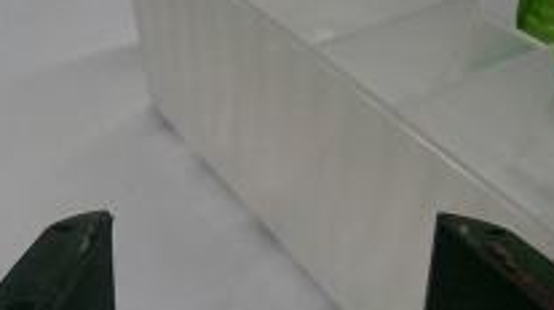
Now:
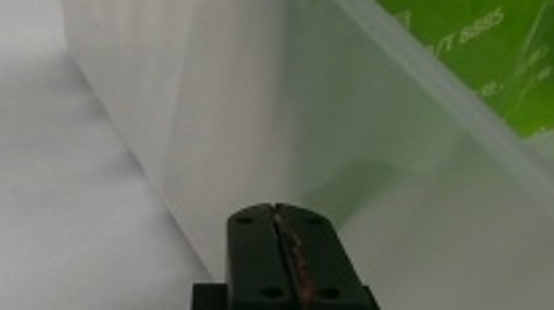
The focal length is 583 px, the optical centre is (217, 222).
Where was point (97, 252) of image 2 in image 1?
[206, 227]
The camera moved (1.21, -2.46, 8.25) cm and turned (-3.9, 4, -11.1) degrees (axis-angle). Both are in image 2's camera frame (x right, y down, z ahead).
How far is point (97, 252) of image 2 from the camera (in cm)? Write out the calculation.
Match in image 1: (206, 227)
Lens distortion: small
Corrected for the turn = (206, 227) rotated by (3.9, -4, 11.1) degrees = (168, 181)
Shift in x = 168 − 97 = 71 px
Pixels from centre = 168 − 217 = -49 px
Depth = (focal length × move right − pixels from centre × move ahead) ÷ shift = (583 × 1.21 − (-49) × 8.25) ÷ 71 = (705.43 − (-404.25)) ÷ 71 = 1109.68 ÷ 71 = 15.6 cm
